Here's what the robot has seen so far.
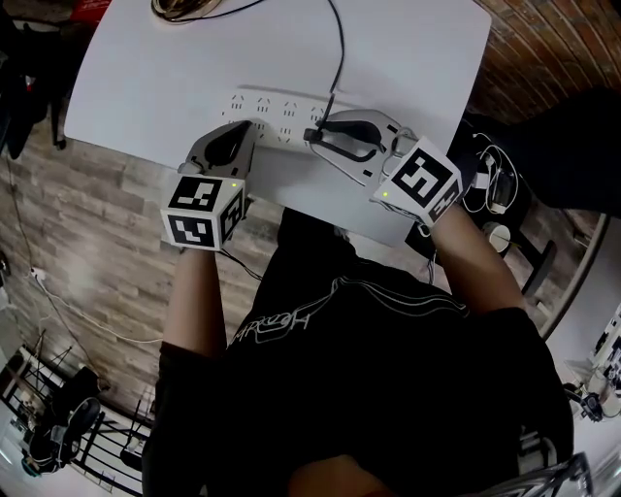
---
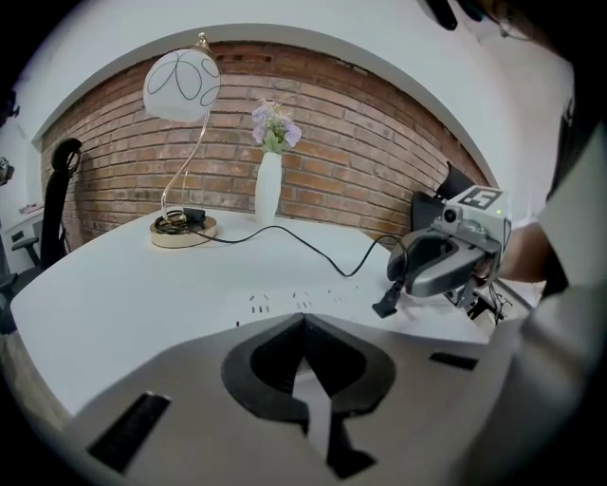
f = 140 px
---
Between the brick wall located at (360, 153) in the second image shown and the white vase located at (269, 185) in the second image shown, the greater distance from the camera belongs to the brick wall.
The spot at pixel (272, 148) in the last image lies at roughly 13.9 in from the camera.
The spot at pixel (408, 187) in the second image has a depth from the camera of 23.6 in.
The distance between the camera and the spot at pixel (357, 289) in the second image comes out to 8.5 in.
